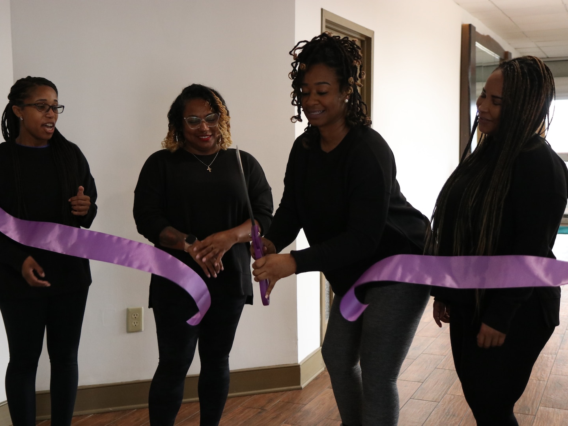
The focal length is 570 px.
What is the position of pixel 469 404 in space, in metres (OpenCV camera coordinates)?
(0.53, 0.55, 1.63)

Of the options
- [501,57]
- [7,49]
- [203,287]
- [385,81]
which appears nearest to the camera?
[203,287]

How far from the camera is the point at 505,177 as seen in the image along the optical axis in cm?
154

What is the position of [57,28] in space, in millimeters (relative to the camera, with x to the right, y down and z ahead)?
(-1090, -888, 2720)

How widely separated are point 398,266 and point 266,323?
1.65m

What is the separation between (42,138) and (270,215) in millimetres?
933

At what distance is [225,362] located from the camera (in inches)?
91.5

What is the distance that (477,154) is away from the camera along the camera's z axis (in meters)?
1.74

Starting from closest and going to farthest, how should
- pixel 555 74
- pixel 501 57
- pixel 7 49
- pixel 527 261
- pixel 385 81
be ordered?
pixel 527 261
pixel 7 49
pixel 385 81
pixel 501 57
pixel 555 74

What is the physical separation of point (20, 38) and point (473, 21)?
20.4 ft

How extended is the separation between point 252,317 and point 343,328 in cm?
139

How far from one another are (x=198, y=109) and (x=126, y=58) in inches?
34.6

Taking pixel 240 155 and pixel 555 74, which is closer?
pixel 240 155

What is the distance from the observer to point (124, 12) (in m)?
2.83

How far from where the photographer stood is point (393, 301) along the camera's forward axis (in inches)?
69.0

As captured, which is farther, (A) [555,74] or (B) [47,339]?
(A) [555,74]

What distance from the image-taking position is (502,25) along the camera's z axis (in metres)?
8.14

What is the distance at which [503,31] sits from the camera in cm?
856

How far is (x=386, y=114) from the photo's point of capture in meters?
4.50

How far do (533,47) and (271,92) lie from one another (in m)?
8.69

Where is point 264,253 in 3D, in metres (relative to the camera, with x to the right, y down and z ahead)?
(-0.07, 0.14, 1.92)

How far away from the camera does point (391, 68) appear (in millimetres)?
4579

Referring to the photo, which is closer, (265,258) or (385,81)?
(265,258)
